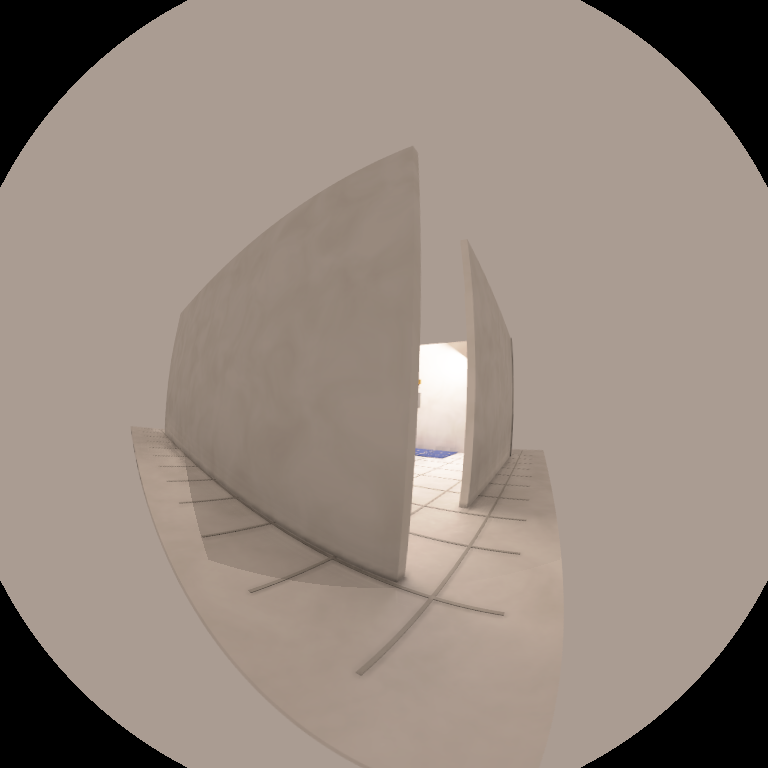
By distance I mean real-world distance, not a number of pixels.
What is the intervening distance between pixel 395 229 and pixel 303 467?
1.106 m

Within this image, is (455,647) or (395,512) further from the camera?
(395,512)

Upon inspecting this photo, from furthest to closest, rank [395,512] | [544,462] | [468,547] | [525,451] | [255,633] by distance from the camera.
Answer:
[525,451]
[544,462]
[468,547]
[395,512]
[255,633]

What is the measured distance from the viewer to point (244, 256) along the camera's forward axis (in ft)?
6.252

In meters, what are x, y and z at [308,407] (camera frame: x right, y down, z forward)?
(-0.329, 0.102, 1.097)

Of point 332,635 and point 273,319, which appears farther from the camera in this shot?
point 273,319

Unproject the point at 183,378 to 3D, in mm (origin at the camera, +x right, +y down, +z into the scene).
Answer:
(-2479, -68, 2549)

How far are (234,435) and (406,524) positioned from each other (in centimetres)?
127.3

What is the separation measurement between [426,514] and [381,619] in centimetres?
98.8

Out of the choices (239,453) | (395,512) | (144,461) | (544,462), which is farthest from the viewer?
(544,462)

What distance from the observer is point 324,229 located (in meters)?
1.253

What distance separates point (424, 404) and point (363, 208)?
13.544 ft

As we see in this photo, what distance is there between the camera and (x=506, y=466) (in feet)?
10.000

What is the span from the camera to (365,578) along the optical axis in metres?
0.771

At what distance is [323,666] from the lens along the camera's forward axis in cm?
33.4

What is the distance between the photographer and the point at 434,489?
206.7cm

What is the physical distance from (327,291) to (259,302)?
2.264ft

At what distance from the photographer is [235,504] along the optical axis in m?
1.286

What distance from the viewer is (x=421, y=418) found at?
4.924m

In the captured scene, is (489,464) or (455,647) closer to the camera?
(455,647)

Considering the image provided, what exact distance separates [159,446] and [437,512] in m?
3.124

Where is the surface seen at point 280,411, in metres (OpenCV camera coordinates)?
(-0.513, 0.136, 1.214)

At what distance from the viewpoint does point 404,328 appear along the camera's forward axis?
2.884 feet
